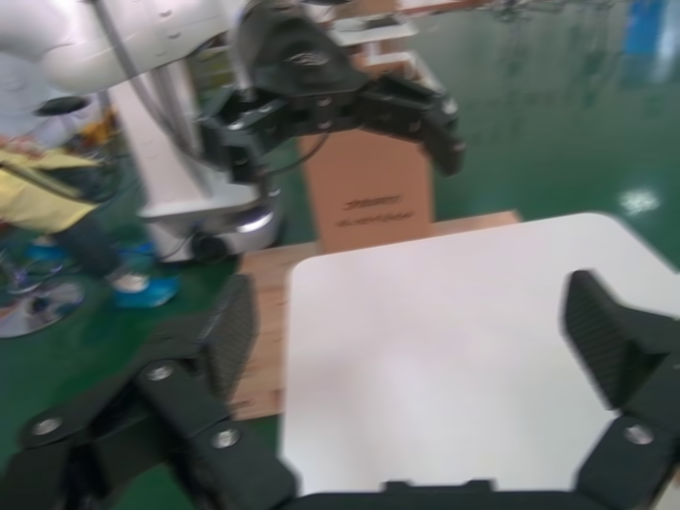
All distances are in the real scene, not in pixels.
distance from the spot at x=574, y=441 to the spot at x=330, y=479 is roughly 9.7 in
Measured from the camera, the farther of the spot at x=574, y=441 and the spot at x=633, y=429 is the spot at x=574, y=441.
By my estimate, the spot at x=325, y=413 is 20.9 in from the camera.
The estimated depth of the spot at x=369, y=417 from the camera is 20.5 in.
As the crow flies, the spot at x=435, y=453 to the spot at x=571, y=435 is 5.6 in.
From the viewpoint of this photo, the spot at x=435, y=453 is 18.8 in away.
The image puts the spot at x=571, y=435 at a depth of 18.8 in.
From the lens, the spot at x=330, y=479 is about 18.3 in away.
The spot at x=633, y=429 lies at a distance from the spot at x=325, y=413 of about 18.8 in.
